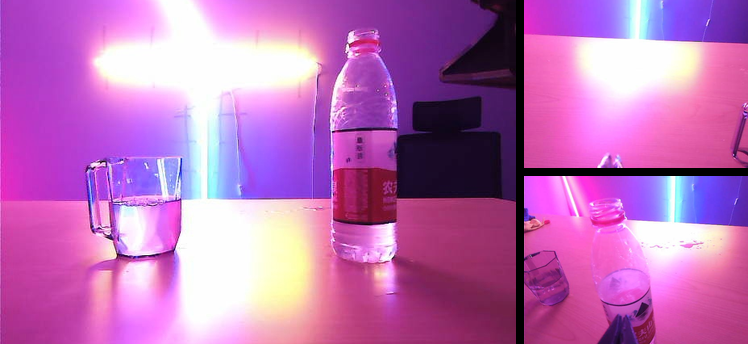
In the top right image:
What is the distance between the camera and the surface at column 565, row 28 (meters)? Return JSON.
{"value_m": 1.854}
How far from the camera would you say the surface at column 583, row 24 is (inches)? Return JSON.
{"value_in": 72.0}
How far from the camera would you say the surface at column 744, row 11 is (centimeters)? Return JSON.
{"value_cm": 172.3}
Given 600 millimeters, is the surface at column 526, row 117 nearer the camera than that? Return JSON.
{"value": true}
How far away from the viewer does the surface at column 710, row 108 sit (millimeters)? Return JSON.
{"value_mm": 374}
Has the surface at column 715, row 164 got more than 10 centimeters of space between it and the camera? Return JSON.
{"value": true}
